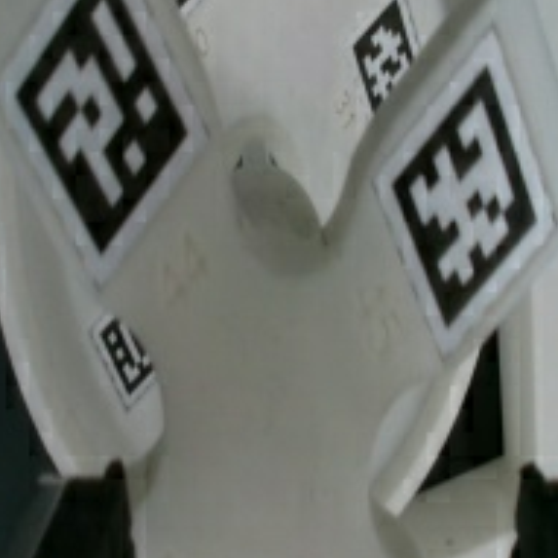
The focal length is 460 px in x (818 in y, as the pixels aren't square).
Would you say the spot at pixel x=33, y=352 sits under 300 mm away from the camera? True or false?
true
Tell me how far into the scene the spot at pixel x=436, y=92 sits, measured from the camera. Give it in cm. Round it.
It's about 8 cm away.
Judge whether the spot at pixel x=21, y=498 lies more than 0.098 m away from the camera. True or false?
true
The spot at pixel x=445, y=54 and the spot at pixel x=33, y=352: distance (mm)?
That's roughly 172 mm.
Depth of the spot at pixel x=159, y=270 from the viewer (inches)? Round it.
The spot at pixel x=159, y=270 sits about 3 in away.
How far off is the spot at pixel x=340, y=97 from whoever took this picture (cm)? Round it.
The camera is 19 cm from the spot at pixel x=340, y=97.
